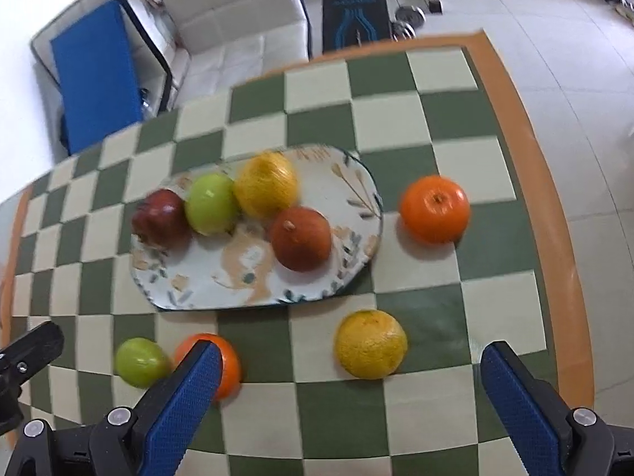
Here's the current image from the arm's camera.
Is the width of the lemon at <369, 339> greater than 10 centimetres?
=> No.
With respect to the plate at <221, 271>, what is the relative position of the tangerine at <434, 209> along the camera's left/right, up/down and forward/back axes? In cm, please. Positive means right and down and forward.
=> (19.7, -5.5, -5.1)
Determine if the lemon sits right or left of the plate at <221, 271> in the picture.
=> right
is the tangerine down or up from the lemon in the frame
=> up
